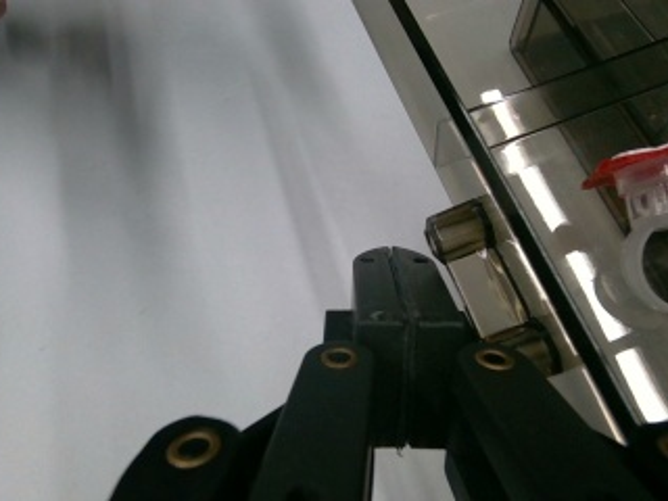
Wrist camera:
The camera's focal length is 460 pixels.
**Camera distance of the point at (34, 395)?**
0.169 m.

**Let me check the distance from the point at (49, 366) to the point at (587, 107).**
0.225 m.

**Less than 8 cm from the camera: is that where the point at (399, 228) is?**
No.

